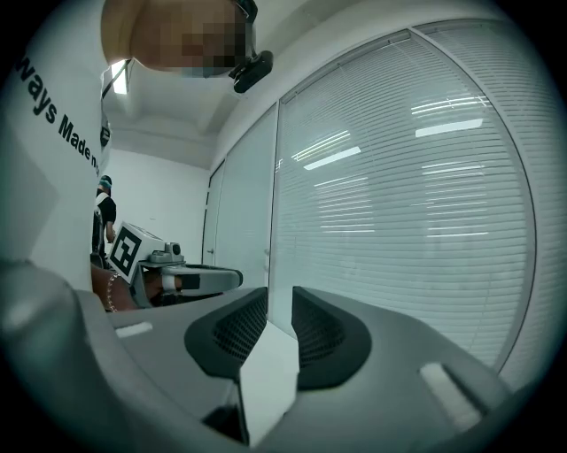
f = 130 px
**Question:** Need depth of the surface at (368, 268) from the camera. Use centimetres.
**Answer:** The camera sees the surface at (368, 268) at a depth of 39.9 centimetres.

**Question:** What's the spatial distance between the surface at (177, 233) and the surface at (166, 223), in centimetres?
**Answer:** The surface at (177, 233) and the surface at (166, 223) are 27.4 centimetres apart.

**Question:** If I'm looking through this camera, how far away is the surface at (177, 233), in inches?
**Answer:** From where the picture was taken, the surface at (177, 233) is about 79.6 inches away.

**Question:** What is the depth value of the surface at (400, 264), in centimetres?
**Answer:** In camera coordinates, the surface at (400, 264) has a depth of 32.6 centimetres.

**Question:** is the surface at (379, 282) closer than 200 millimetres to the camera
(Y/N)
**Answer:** N.

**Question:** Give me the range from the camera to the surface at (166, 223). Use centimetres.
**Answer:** The depth of the surface at (166, 223) is 191.7 centimetres.

